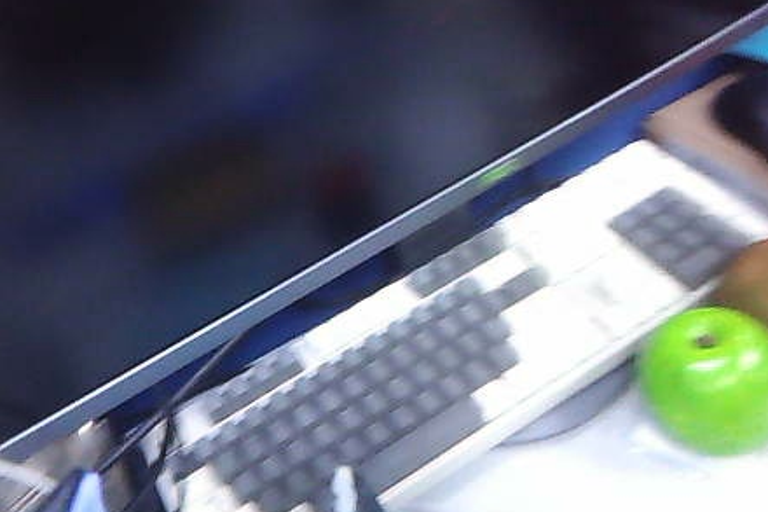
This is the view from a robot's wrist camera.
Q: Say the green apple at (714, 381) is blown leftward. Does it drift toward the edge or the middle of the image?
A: the middle
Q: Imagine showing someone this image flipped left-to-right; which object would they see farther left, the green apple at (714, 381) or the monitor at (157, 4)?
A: the green apple
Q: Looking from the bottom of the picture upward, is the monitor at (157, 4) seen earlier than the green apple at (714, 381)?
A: no
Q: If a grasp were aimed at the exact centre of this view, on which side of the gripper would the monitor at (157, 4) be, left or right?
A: left
